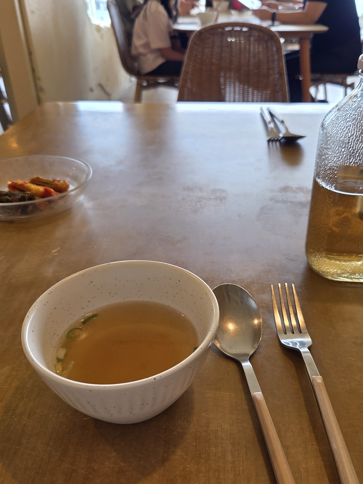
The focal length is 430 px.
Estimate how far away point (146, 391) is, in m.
0.24
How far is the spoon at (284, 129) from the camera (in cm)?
74.8
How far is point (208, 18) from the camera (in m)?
2.28
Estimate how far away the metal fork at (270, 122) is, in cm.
74.8
